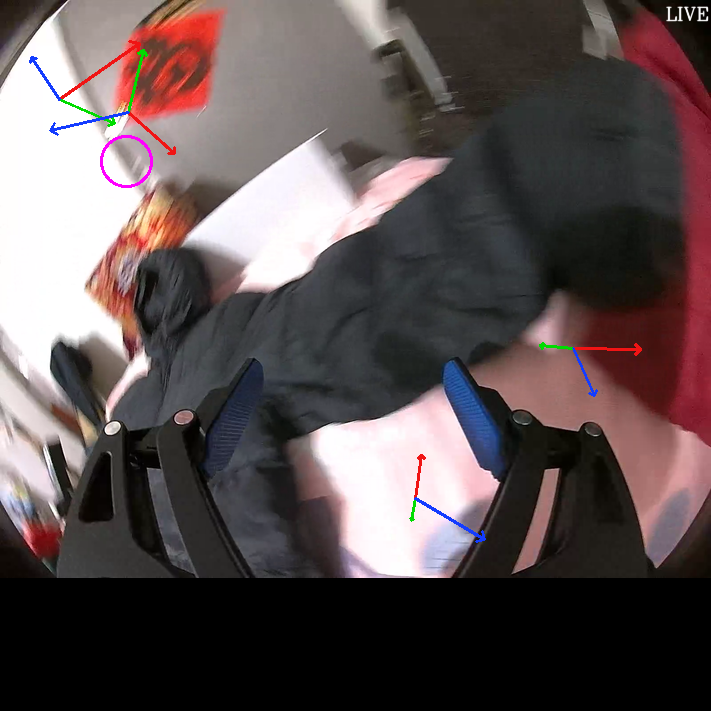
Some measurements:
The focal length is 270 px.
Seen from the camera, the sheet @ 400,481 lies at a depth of 4.7 in.
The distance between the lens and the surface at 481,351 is 5.6 in.
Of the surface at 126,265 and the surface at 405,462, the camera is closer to the surface at 405,462.
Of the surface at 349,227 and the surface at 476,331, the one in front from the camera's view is the surface at 476,331.
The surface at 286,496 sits 5.0 in from the camera.
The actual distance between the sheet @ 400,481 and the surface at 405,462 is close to 0.4 in.
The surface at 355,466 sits 5.4 in from the camera.
